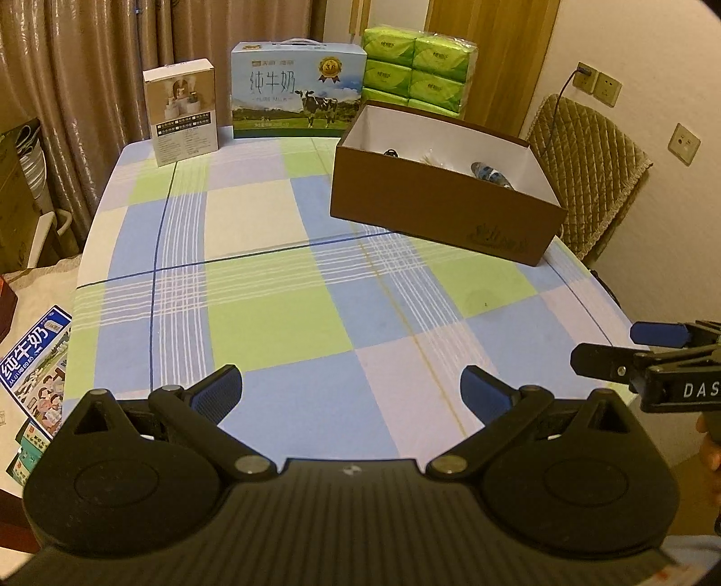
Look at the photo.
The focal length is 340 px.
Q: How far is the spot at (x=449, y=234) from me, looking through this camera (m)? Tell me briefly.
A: The spot at (x=449, y=234) lies at roughly 0.480 m from the camera.
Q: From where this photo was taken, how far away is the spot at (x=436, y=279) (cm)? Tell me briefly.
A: Looking through the camera, the spot at (x=436, y=279) is about 44.1 cm away.
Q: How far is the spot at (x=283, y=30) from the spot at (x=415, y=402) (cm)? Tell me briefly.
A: Measured in 3D, the distance from the spot at (x=283, y=30) to the spot at (x=415, y=402) is 158.1 cm.
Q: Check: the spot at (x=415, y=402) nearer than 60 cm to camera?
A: Yes.
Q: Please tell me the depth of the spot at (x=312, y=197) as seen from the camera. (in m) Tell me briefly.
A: Seen from the camera, the spot at (x=312, y=197) lies at a depth of 0.532 m.
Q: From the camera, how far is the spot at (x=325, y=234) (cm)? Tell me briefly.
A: From the lens, the spot at (x=325, y=234) is about 47.6 cm away.
